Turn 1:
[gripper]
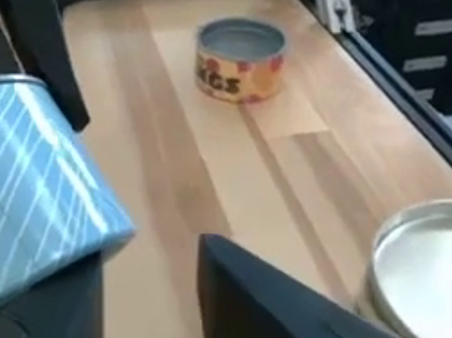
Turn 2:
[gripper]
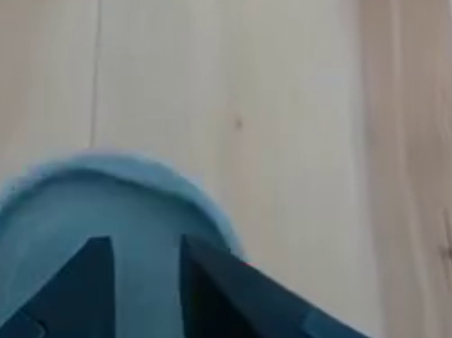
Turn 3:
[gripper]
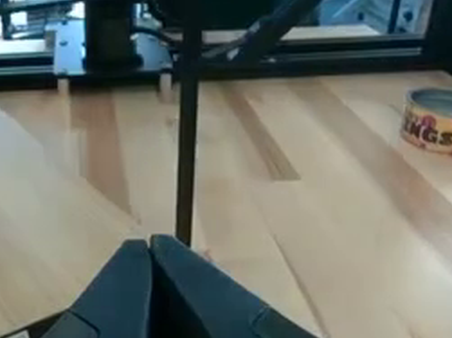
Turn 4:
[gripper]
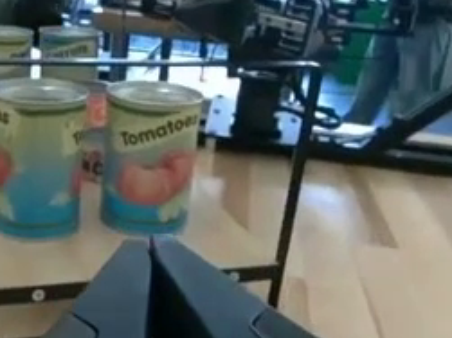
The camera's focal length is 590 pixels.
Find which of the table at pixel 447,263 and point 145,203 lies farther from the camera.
The table at pixel 447,263

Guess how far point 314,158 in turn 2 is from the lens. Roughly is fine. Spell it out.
Eight inches

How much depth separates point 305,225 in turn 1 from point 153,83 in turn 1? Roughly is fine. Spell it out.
Four inches

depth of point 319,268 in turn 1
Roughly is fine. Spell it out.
Twelve inches

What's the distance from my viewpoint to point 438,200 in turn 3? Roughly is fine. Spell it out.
Eighteen inches

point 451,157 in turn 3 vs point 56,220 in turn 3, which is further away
Point 451,157 in turn 3

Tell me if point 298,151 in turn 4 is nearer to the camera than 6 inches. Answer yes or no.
No

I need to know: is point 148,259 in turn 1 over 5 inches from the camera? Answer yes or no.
Yes

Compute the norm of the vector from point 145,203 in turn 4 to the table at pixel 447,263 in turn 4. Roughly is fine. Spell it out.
Eleven inches

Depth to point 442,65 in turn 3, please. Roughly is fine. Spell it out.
Twenty-seven inches

